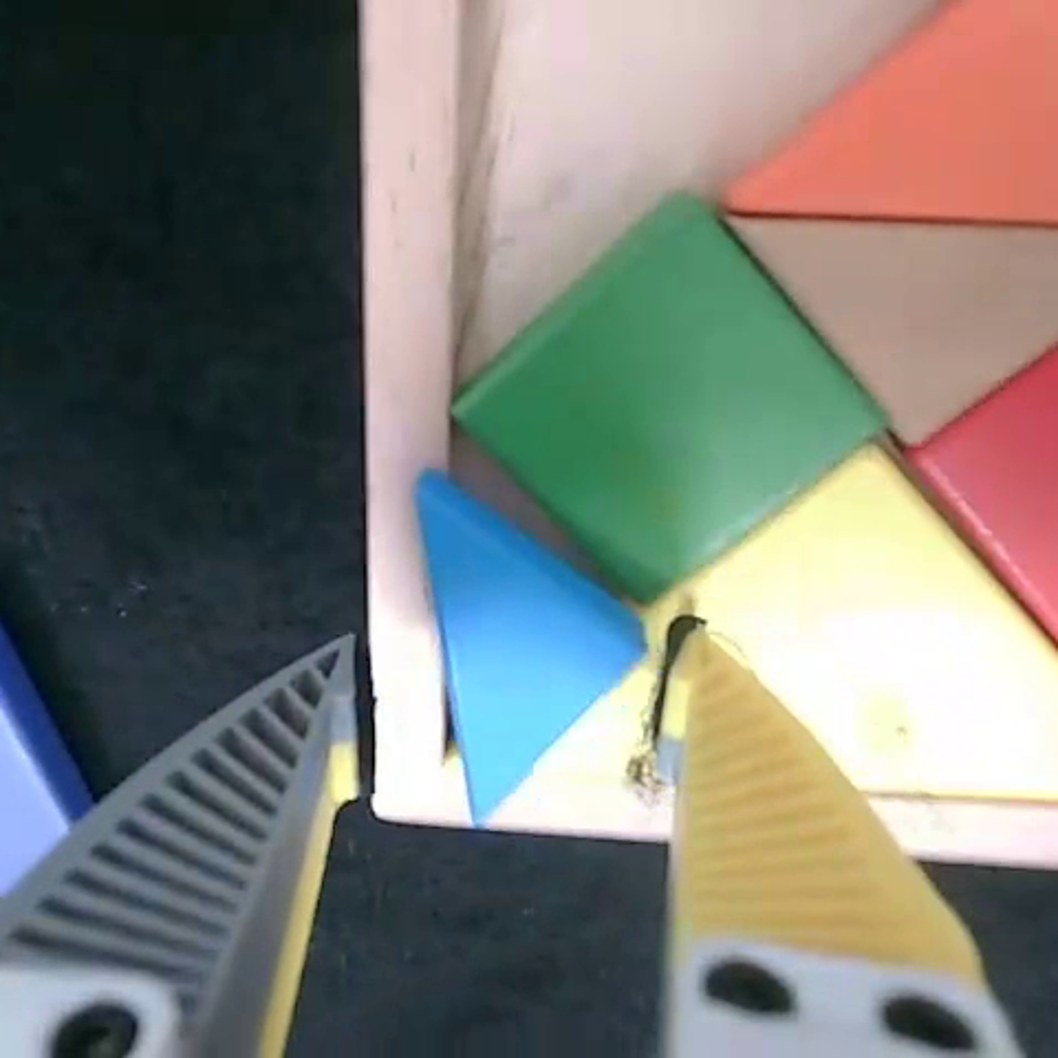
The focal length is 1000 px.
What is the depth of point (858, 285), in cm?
11.1
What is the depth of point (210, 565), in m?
0.138
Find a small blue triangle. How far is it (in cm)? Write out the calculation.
Pixel: (501, 609)
Opposite edges: (441, 649), (636, 617)
Size in the image = sqrt((636 - 441)^2 + (649 - 617)^2) = 198 px
True size ≈ 2.4 cm
Distance from the camera = focal length * true size / size in the image = 1000 * 2.4 / 198 = 12.1 cm
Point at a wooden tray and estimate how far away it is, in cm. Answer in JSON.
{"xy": [402, 333], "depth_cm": 11.7}
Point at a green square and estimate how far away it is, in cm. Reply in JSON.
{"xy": [664, 419], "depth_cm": 11.6}
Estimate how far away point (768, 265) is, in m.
0.110
